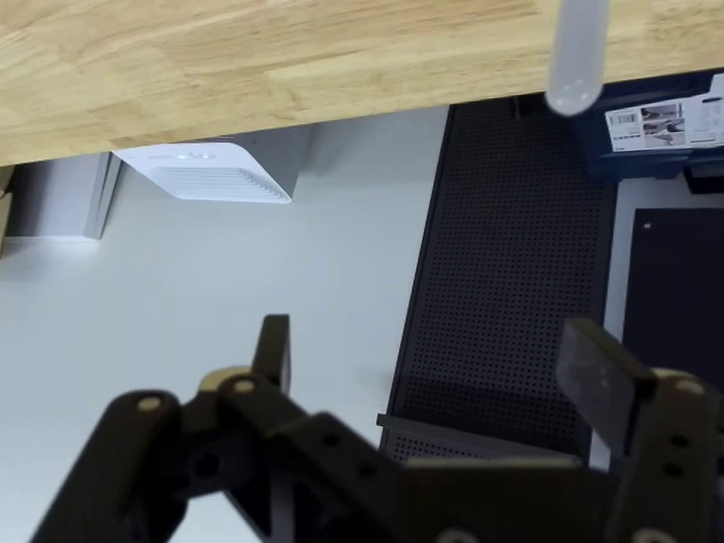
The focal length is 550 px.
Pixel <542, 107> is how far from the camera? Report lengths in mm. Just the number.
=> 868
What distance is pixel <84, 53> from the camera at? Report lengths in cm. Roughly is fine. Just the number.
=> 46
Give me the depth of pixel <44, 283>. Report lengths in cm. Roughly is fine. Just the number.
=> 156
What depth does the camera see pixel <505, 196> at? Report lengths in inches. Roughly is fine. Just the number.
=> 38
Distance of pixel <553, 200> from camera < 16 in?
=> no
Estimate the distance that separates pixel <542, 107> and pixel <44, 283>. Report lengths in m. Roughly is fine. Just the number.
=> 1.42
